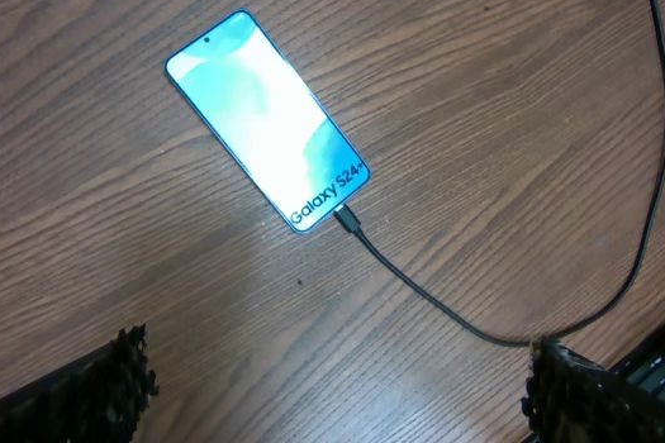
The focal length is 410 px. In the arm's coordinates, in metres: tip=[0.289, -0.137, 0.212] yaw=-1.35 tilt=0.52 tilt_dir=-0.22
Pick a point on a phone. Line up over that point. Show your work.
Phone: pixel (245, 89)
Where the gripper would land: (271, 263)
Gap right in the image: about -0.021 m
Gap up in the image: about 0.129 m
Image right, in the arm's axes = (cos(yaw), sin(yaw)) = (cos(-1.35), sin(-1.35)) = (0.219, -0.976)
Image up, in the arm's axes = (-sin(yaw), cos(yaw)) = (0.976, 0.219)
Move = gap right * image right + gap up * image up = -0.021 * (0.219, -0.976) + 0.129 * (0.976, 0.219) = (0.121, 0.049) m
Target = tip + move = (0.289, -0.137) + (0.121, 0.049) = (0.410, -0.088) m
Distance to move = sqrt(0.121^2 + 0.049^2) = 0.131 m
Lined up to begin with (within 0.02 m)? 0.131 >= 0.02, so no
